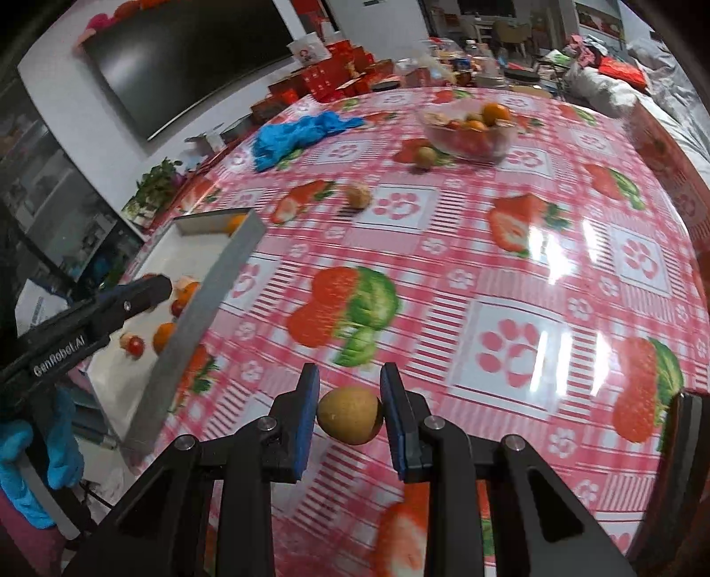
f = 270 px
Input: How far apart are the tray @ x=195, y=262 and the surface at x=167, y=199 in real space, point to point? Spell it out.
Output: One hundred sixty centimetres
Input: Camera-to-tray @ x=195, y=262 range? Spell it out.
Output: Thirty-two centimetres
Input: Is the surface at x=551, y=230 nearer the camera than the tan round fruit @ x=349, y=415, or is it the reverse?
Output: The tan round fruit @ x=349, y=415
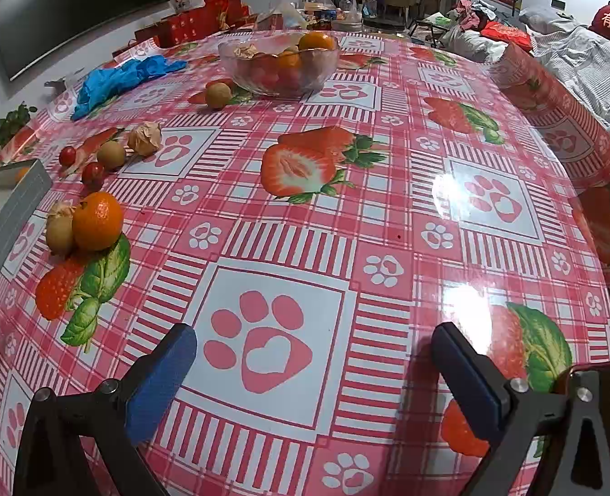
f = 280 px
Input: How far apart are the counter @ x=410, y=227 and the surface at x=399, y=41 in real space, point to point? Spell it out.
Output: Forty-eight centimetres
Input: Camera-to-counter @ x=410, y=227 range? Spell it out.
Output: Fifteen centimetres
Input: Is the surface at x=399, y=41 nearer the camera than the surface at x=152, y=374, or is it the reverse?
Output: The surface at x=152, y=374
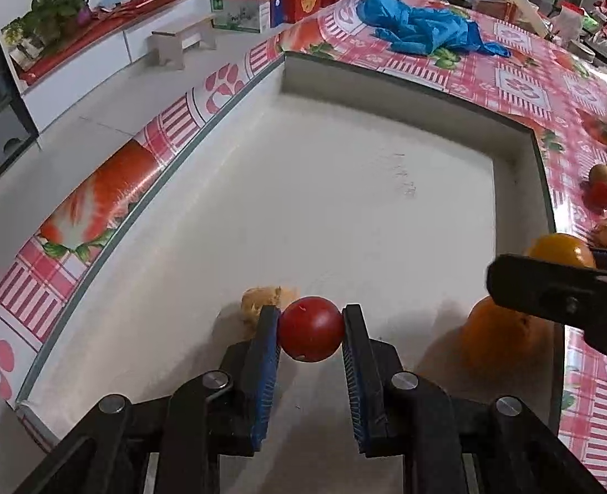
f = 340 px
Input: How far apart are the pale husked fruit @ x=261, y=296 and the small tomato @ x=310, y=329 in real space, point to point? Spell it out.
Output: Four centimetres
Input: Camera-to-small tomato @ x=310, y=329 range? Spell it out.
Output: Eleven centimetres
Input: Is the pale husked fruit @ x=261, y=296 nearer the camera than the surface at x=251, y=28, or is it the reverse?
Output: The pale husked fruit @ x=261, y=296
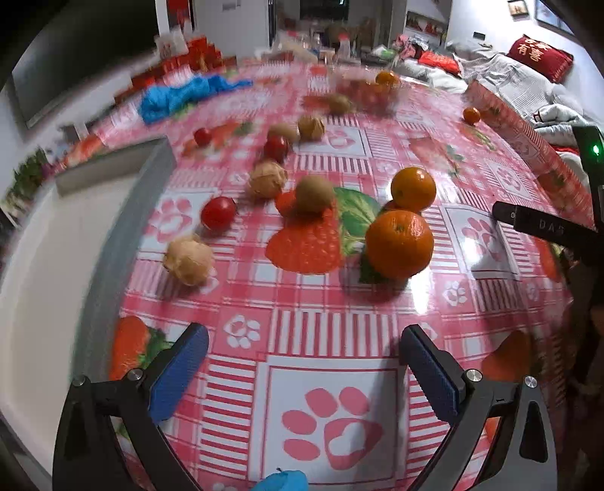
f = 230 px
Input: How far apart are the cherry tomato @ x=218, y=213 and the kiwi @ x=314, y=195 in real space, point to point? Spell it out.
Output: Six centimetres
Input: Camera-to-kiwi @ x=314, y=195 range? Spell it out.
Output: Fourteen centimetres
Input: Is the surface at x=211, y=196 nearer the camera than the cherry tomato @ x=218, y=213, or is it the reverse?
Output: The cherry tomato @ x=218, y=213
